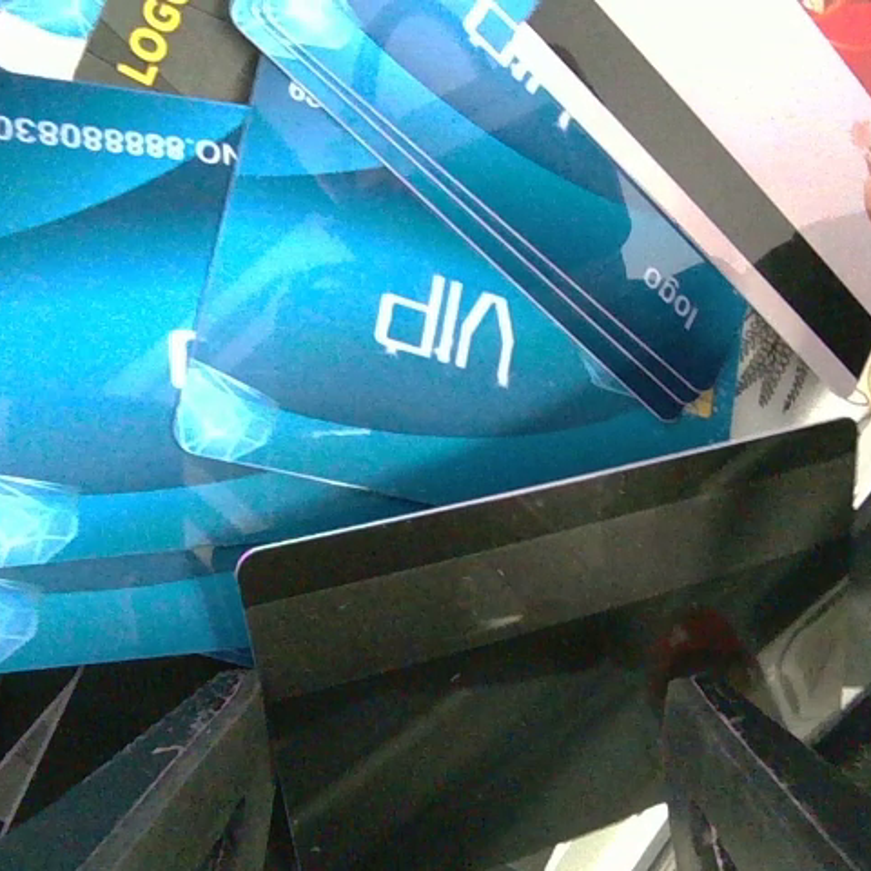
A person stands opposite the camera, facing it. Is 'reach left from the glossy black card seen at [557, 597]' the right advice for getting the credit cards seen at [378, 347]?
(A) no
(B) yes
Answer: (A)
Which side of the glossy black card seen at [557, 597], left or right from the camera's view, is nearer to the credit cards seen at [378, 347] for a hand to reach in?
(A) left
(B) right
Answer: (A)
